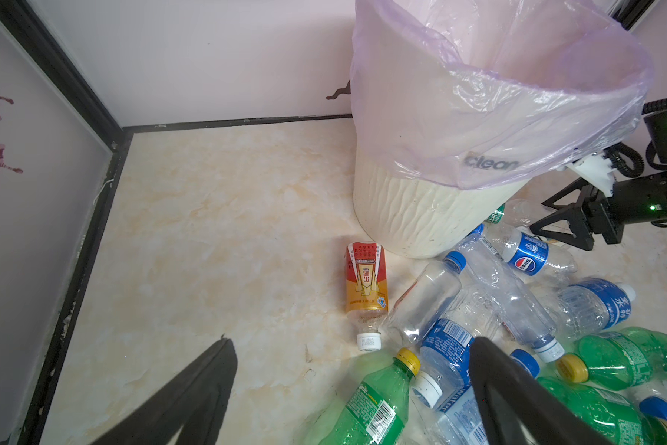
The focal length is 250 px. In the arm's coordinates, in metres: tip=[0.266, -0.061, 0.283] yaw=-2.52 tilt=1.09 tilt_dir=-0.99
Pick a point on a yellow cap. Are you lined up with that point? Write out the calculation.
Yellow cap: at (571, 367)
Where the gripper would land if it went straight down: (332, 390)
Gap right in the image ≈ 0.310 m
Gap up in the image ≈ 0.020 m
Image right, in the arm's axes = (cos(yaw), sin(yaw)) = (cos(-2.52), sin(-2.52)) = (-0.813, -0.582)
Image up, in the arm's axes = (-sin(yaw), cos(yaw)) = (0.582, -0.813)
Move = gap right * image right + gap up * image up = 0.310 * (-0.813, -0.582) + 0.020 * (0.582, -0.813) = (-0.240, -0.197) m
Goal = tip + move = (0.266, -0.061) + (-0.240, -0.197) = (0.026, -0.258) m
Length of the move = sqrt((-0.240)^2 + (-0.197)^2) = 0.310 m
Lined up (within 0.02 m)? 0.310 >= 0.02, so no
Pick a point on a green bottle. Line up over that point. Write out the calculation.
Green bottle: at (621, 359)
Where the gripper would land if it went straight down: (332, 390)
Gap right in the image ≈ 0.368 m
Gap up in the image ≈ 0.026 m
Image right, in the arm's axes = (cos(yaw), sin(yaw)) = (cos(-2.52), sin(-2.52)) = (-0.813, -0.582)
Image up, in the arm's axes = (-sin(yaw), cos(yaw)) = (0.582, -0.813)
Move = gap right * image right + gap up * image up = 0.368 * (-0.813, -0.582) + 0.026 * (0.582, -0.813) = (-0.284, -0.235) m
Goal = tip + move = (0.266, -0.061) + (-0.284, -0.235) = (-0.018, -0.296) m
Length of the move = sqrt((-0.284)^2 + (-0.235)^2) = 0.369 m
Lined up before moving (within 0.02 m)? 0.369 >= 0.02, so no
